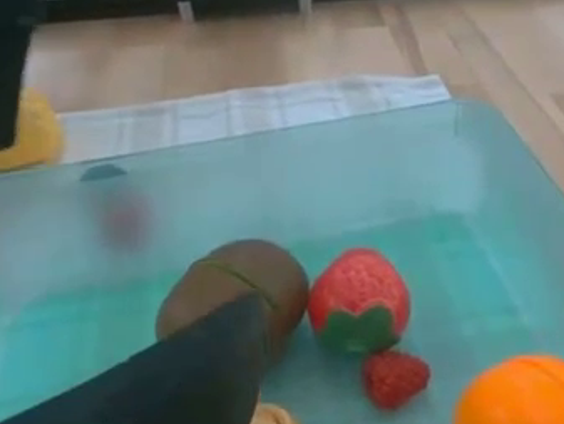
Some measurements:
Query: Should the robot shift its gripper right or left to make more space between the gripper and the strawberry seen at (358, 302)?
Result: right
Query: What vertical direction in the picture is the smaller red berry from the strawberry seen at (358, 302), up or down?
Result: down
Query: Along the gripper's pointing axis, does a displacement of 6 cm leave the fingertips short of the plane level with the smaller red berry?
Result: yes
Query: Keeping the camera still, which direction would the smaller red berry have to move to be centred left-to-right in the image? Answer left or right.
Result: left
